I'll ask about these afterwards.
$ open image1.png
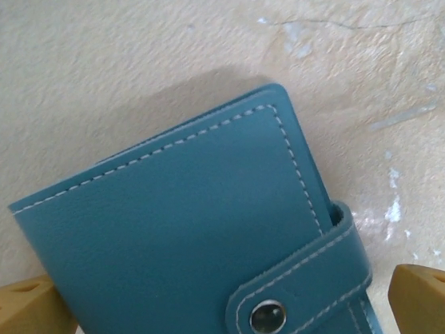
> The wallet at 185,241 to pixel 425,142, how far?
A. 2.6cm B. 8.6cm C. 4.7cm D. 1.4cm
B
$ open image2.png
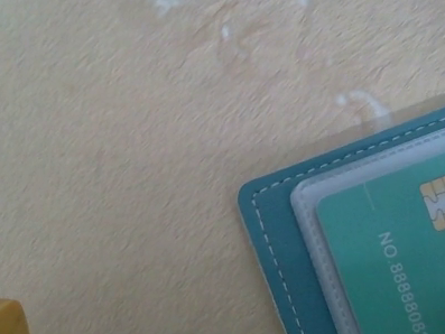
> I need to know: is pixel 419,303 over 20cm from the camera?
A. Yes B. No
B
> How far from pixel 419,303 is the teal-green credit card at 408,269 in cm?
0.8cm
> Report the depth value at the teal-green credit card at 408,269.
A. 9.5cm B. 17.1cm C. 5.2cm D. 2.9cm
A
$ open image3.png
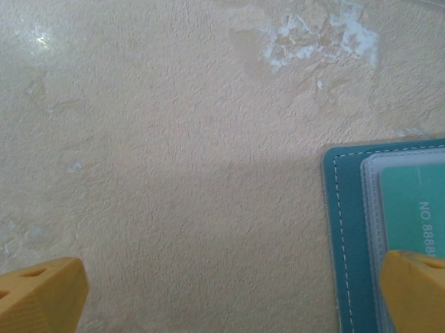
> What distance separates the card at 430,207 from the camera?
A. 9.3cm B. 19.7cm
A
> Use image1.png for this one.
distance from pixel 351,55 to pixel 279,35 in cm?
2.3cm
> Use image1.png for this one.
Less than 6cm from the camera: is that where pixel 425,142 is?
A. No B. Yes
A
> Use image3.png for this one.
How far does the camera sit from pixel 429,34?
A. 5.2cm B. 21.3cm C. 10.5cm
C
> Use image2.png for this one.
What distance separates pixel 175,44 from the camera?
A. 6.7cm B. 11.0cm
B
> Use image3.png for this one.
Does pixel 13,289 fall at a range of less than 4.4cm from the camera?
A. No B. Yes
A
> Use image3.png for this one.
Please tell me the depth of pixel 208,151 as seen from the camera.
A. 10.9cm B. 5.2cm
A
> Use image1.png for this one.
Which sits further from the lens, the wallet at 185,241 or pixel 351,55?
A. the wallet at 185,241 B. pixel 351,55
B
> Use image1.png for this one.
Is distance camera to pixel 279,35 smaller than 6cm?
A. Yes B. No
B
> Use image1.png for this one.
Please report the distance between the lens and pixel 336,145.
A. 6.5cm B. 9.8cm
B
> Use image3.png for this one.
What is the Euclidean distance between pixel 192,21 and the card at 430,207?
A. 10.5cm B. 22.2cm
A
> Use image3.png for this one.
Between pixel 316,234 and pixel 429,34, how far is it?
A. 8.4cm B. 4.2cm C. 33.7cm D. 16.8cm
A
